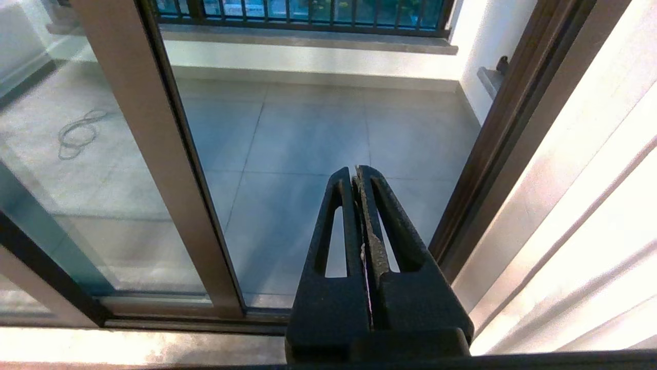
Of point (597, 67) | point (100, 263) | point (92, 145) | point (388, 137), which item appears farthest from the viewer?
point (388, 137)

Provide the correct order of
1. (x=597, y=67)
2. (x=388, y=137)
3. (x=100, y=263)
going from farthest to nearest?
(x=388, y=137)
(x=100, y=263)
(x=597, y=67)

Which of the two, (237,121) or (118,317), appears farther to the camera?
(237,121)

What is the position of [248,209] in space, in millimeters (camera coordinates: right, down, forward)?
(-343, 92, 1363)

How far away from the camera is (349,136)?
1700mm

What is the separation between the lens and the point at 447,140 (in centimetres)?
168.8

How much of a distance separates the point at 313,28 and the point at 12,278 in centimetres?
178.6

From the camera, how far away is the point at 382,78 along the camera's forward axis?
2060mm

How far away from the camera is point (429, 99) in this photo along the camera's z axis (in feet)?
6.380

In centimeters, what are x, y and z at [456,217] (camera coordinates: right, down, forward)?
(25.5, 6.2, 67.2)

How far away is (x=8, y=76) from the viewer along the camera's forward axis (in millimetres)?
494

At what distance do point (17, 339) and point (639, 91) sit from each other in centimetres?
151.6

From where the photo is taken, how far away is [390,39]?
6.421ft

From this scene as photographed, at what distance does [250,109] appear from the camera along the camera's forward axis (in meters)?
1.827

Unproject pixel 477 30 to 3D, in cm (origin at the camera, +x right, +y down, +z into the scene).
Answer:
(82.6, -88.9, 184.6)

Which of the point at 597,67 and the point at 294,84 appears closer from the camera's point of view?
the point at 597,67

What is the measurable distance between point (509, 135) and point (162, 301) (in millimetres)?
1047

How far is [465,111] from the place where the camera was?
6.105 feet

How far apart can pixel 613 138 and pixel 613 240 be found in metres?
0.123

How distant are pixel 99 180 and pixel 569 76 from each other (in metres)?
0.816

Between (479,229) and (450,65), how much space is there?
5.539ft

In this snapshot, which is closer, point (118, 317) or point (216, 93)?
point (118, 317)

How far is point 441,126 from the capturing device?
1.763 m
